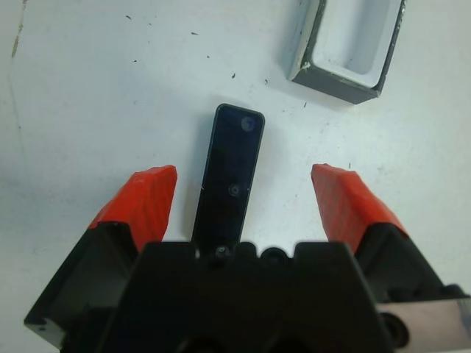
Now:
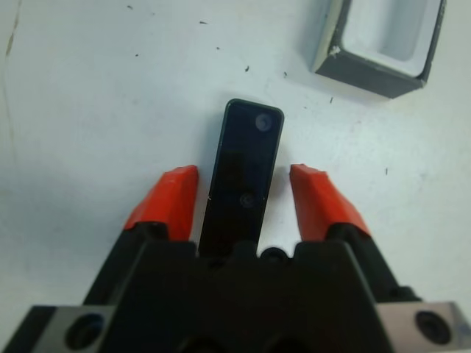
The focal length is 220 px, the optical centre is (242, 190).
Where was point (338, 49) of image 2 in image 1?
[308, 64]
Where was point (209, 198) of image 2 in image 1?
[202, 188]
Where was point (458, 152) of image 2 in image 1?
[409, 150]
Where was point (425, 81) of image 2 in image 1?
[379, 91]
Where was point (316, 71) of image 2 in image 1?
[292, 80]
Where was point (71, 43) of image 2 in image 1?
[74, 48]
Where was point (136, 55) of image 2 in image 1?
[134, 61]
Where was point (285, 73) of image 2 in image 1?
[266, 81]
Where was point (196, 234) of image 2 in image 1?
[189, 219]
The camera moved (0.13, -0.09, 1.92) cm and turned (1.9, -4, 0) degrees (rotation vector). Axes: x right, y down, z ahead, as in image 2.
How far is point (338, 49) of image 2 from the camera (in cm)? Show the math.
In image 1: (308, 64)
Lens distortion: small
Corrected for the turn = (308, 64) rotated by (-1.9, 4, 0) degrees = (324, 71)
Shift in y = 71 - 49 = 22 px
Pixels from centre = 71 - 190 = -119 px
Depth = (focal length * move down - pixels from centre * move ahead) / shift = (220 * (-0.09) - (-119) * 1.92) / 22 = (-19.8 - (-228.48)) / 22 = 208.68 / 22 = 9.5 cm
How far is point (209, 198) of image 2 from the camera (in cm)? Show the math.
In image 1: (202, 188)
Lens distortion: small
Corrected for the turn = (202, 188) rotated by (-1.9, 4, 0) degrees = (218, 195)
Shift in x = 218 - 209 = 9 px, too small to triangulate
Depth: about 10.2 cm
